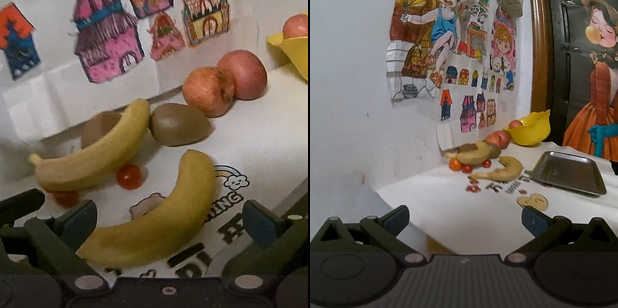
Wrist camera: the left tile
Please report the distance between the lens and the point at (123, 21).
Around 28.1 centimeters.
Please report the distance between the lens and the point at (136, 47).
Around 30.2 centimeters.
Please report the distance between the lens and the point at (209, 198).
Around 22.0 centimeters.
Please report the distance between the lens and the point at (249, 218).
Around 12.2 centimeters.
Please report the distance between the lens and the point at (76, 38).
Around 27.1 centimeters.
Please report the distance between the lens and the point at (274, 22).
Around 38.4 centimeters.
